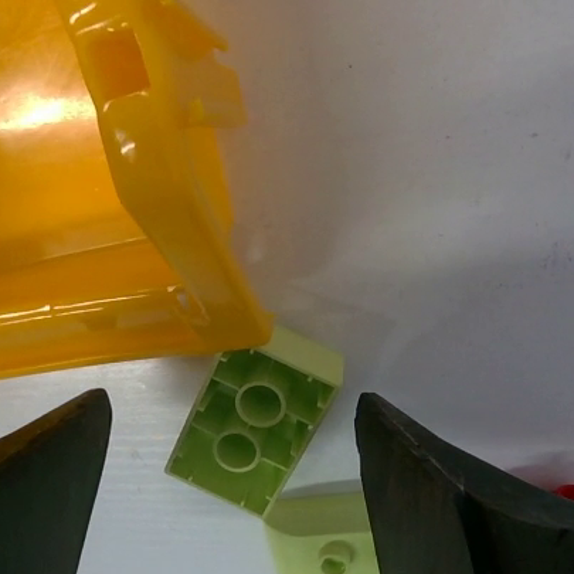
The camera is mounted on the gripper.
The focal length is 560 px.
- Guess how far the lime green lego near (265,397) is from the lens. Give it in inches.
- 5.7 in
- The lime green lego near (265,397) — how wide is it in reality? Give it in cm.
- 3.0 cm
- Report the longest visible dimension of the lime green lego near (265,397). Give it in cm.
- 4.9 cm
